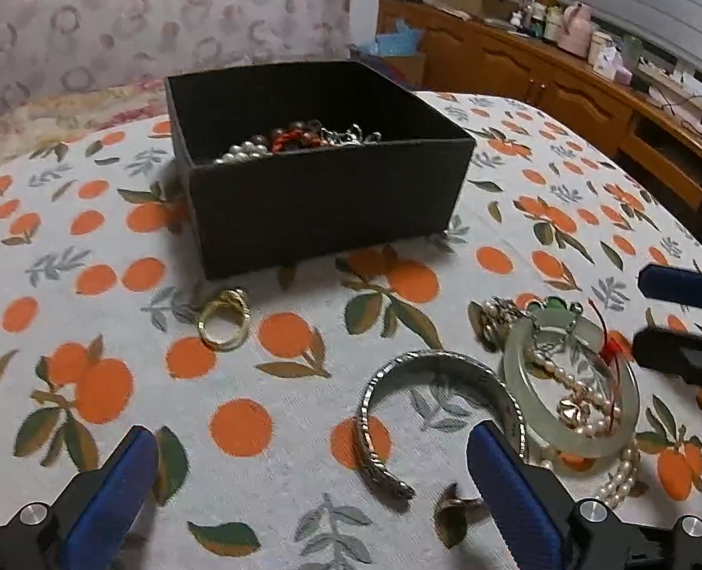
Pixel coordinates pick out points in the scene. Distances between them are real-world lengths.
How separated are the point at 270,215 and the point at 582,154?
0.357 m

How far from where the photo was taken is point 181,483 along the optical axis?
110 millimetres

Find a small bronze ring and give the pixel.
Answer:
[454,515]

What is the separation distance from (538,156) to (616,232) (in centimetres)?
10.2

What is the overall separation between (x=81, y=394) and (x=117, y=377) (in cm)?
1.6

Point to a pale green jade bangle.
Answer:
(570, 389)

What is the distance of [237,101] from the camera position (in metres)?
0.231

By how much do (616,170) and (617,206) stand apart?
3.76 inches

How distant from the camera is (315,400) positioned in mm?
139

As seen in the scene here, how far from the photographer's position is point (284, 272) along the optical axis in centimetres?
18.1

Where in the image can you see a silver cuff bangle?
(437, 415)

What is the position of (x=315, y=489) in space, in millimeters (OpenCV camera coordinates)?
(-10, 64, 117)

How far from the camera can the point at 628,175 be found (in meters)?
0.353

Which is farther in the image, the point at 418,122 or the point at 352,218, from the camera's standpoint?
the point at 418,122

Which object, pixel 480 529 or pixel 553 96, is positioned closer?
pixel 480 529

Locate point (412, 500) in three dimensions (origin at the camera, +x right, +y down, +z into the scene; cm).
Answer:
(2.1, 6.9, 11.8)

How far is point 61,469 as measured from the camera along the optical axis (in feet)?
0.336

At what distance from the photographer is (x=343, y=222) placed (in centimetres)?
17.9

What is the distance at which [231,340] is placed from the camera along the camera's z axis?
0.151m

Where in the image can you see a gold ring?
[223, 319]

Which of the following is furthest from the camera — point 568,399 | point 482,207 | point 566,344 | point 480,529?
point 482,207

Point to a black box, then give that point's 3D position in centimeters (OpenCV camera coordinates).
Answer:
[321,183], at (-1.1, -4.0, 15.9)
